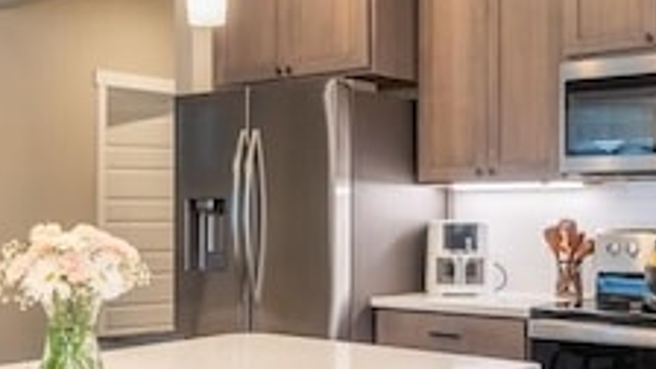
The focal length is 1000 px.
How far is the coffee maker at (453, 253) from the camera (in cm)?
418.2
